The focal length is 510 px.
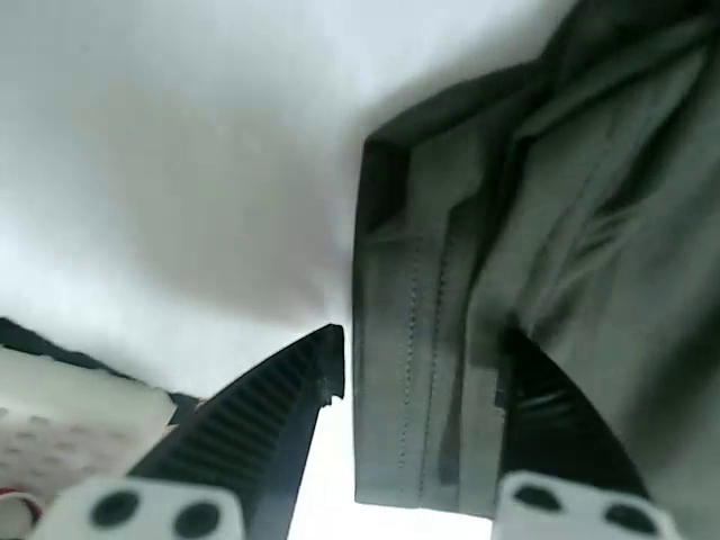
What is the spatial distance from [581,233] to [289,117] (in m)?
0.063

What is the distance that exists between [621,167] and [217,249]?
8.6cm

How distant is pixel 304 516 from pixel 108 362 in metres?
0.076

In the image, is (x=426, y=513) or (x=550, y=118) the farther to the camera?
(x=426, y=513)

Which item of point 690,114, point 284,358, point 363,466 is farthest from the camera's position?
point 363,466

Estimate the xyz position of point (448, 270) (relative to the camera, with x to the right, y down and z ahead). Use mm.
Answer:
(17, 0, 110)

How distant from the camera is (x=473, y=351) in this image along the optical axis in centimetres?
11.8

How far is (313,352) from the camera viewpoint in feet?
0.367

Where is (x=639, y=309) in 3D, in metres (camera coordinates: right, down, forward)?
(0.059, 0.009, 0.113)

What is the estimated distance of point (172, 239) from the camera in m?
0.116

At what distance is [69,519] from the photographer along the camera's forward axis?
0.225 ft

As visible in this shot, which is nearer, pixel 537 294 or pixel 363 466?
pixel 537 294

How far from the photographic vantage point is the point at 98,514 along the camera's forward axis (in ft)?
0.228

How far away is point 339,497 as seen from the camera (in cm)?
15.4

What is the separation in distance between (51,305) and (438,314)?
0.096 metres

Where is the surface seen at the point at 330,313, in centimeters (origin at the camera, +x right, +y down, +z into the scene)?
(-1.0, 1.0, 12.2)

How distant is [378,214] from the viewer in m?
0.108

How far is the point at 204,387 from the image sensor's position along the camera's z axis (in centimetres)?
13.6

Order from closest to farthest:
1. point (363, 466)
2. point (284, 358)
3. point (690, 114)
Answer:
point (690, 114) → point (284, 358) → point (363, 466)

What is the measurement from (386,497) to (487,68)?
11.8cm

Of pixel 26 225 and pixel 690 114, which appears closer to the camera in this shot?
pixel 690 114

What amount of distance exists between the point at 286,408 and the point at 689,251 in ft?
0.288

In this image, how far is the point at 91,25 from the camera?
0.096m
